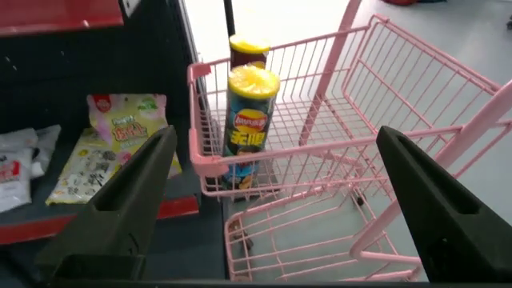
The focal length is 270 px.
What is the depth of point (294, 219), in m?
1.106
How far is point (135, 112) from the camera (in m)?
0.537
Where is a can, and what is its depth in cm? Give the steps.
Position in the image: (250, 48)
Opposite edges: (230, 51), (268, 51)
Span in the image = 268 − 230 = 38 px
Real span ≈ 6.2 cm
Distance = focal length × real span / span in the image = 270 × 6.2 / 38 = 44.1 cm
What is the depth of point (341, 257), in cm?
96.9
